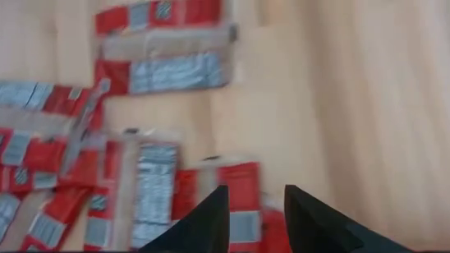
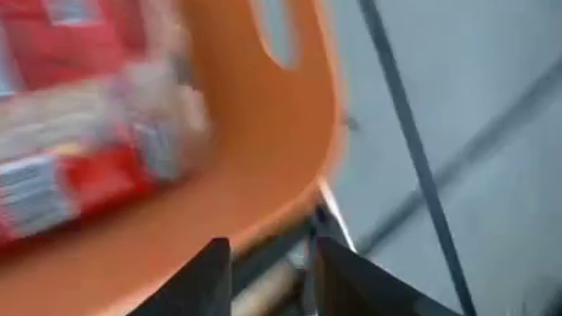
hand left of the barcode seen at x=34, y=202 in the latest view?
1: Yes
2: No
2
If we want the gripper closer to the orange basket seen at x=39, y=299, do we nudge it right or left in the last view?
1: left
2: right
1
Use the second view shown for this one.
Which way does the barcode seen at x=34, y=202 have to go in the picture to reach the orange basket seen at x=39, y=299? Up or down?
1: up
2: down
2
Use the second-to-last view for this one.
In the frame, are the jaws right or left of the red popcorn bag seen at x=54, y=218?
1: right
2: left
1
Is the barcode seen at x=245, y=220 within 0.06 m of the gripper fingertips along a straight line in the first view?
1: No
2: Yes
1
